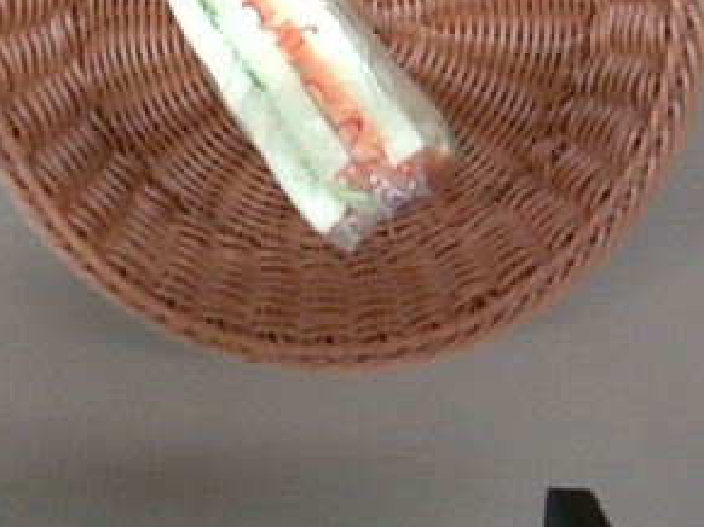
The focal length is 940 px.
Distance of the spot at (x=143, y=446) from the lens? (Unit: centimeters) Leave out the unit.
48.7

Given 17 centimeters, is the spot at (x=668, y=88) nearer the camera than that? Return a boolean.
False

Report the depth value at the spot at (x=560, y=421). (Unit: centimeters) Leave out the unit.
48.0

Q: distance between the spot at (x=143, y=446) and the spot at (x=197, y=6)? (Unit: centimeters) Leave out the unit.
23.9

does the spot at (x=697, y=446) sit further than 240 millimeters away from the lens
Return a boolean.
True

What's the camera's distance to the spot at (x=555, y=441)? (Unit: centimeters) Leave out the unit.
48.4

